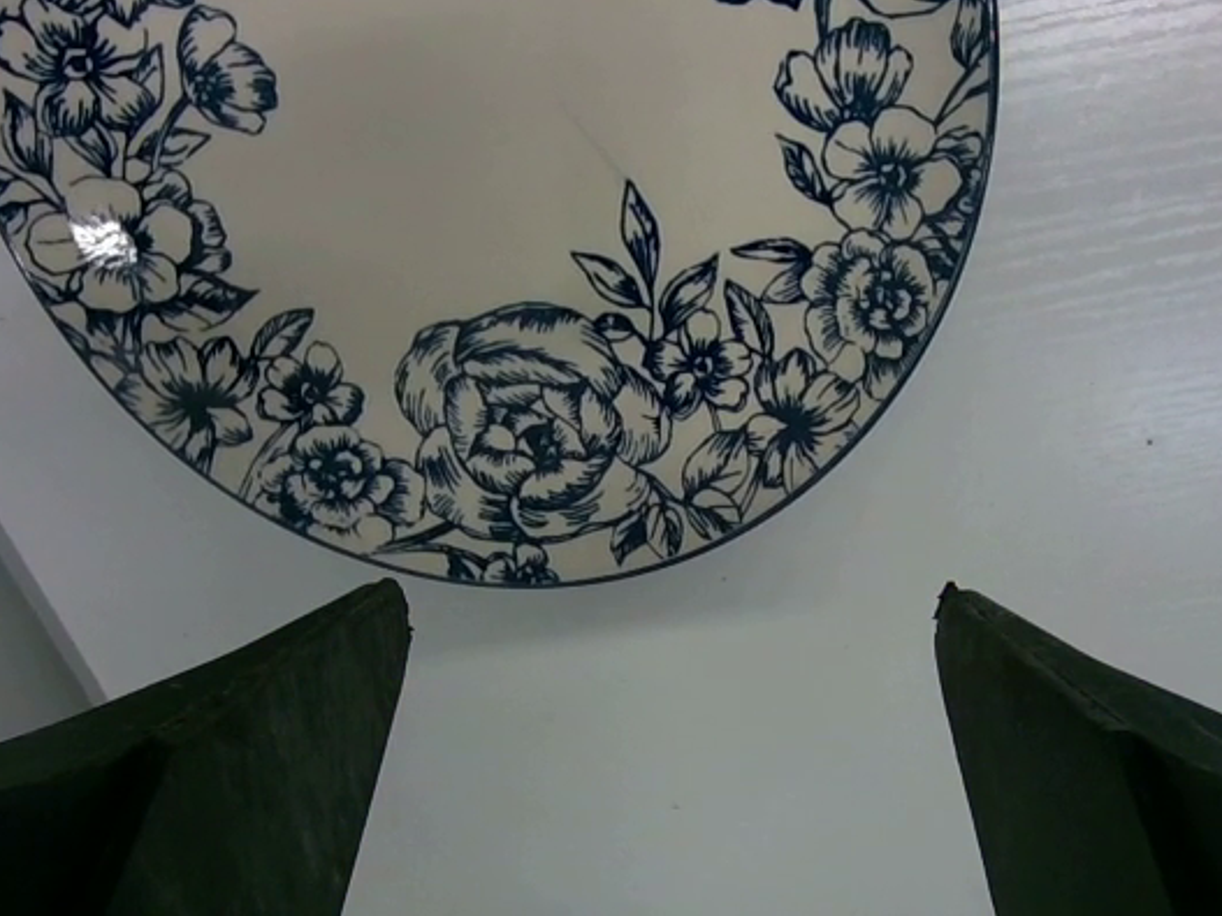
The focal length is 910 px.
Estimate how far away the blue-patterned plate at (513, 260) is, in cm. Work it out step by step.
True size ≈ 21.0 cm
Opposite edges: (19, 262), (961, 262)
Size in the image = 961 - 19 = 942 px
Depth = focal length · true size / size in the image = 910 · 21.0 / 942 = 20.3 cm
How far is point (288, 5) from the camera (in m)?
0.196
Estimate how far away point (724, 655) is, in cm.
26.9
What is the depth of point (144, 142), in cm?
20.5
